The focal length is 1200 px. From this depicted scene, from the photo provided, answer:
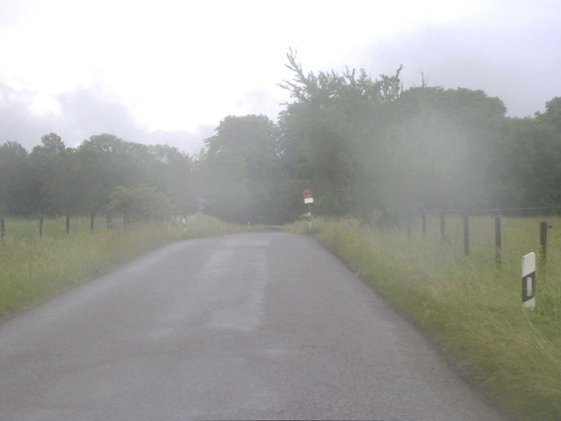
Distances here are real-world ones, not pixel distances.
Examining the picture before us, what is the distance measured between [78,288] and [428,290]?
789cm

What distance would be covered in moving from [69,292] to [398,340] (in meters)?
8.57

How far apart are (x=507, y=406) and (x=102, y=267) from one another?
1643cm

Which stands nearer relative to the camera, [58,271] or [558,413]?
[558,413]

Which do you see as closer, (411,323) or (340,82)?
(411,323)

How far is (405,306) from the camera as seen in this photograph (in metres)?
17.4

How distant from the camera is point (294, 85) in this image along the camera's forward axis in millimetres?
58753

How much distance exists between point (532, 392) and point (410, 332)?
192 inches

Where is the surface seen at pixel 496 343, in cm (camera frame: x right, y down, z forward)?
(177, 108, 981)

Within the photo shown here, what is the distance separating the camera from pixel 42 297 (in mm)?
18186

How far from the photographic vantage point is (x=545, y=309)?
11600 mm

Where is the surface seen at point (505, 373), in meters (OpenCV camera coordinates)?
(1.72, 1.24, 9.18)

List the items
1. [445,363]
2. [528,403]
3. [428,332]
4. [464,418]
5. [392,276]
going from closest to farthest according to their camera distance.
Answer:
[528,403] → [464,418] → [445,363] → [428,332] → [392,276]

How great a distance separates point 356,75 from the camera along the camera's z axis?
2237 inches

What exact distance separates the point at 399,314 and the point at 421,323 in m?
0.40

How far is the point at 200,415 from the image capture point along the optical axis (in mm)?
8254

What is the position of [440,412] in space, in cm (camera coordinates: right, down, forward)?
(116, 145, 873)

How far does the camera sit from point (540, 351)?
349 inches

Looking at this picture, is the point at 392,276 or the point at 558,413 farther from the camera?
the point at 392,276

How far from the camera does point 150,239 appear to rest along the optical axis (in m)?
35.9

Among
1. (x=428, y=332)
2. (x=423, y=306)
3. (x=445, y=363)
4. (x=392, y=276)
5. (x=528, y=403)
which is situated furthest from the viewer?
(x=392, y=276)

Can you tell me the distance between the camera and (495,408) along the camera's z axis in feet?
30.2

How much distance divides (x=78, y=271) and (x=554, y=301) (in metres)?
12.7
